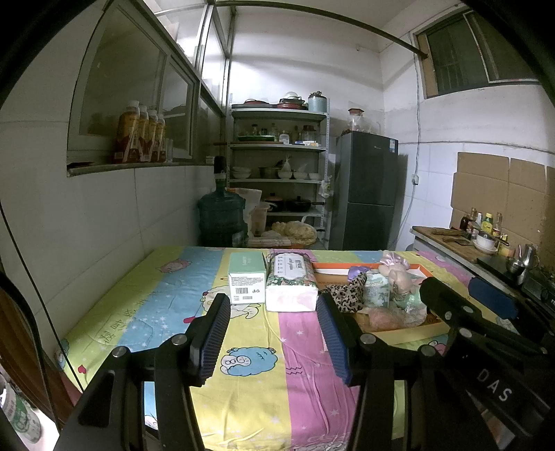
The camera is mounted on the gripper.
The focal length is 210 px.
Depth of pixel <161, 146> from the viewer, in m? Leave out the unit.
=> 0.609
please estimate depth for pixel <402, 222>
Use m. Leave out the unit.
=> 2.089
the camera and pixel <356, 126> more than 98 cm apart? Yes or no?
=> Yes
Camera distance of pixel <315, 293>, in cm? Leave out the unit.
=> 33.5
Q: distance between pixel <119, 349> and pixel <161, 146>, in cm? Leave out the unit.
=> 74.2
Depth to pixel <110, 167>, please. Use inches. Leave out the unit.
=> 14.4
